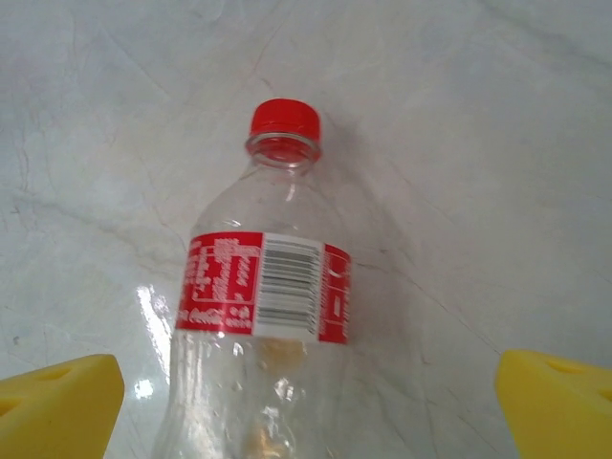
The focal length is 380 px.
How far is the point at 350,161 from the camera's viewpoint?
0.606ft

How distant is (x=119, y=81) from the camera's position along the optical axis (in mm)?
225

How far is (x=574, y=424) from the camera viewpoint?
0.068 meters

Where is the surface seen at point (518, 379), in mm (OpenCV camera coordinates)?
(49, 34, 84)

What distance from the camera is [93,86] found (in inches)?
8.96

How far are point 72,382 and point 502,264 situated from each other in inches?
6.18

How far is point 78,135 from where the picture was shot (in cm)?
21.8

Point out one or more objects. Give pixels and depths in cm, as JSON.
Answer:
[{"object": "red-label bottle", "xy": [263, 287], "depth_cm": 11.2}, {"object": "red cap", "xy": [284, 117], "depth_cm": 14.9}]

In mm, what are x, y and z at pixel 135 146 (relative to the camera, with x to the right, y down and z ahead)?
(-93, -47, 208)

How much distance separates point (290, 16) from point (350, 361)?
19.3 centimetres

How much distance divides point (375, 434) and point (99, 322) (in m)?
0.135

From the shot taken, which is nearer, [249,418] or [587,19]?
[249,418]

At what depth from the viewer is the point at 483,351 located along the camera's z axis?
0.150 meters

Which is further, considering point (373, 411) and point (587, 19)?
point (587, 19)

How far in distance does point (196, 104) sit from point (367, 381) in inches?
6.61

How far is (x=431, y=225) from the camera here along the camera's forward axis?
6.64 inches

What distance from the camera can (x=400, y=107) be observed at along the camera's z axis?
189mm

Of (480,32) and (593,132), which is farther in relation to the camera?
(480,32)
